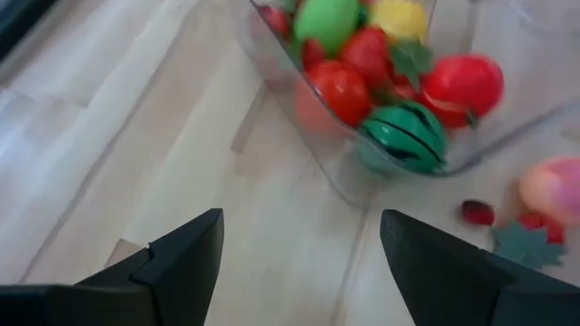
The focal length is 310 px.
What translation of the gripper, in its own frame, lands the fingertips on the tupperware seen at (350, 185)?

Move the gripper 0.05 metres to the right, 0.04 metres down and 0.14 metres forward.

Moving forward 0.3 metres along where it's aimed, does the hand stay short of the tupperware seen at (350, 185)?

No.

